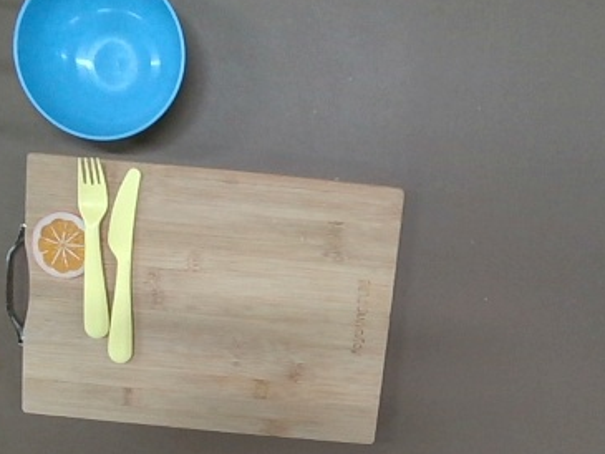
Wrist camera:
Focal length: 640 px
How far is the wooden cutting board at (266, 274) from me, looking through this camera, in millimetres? 572 millimetres
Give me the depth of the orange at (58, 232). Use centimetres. 56.3 centimetres
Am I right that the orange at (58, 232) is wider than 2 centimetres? yes
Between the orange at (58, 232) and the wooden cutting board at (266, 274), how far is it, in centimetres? 18.5 centimetres
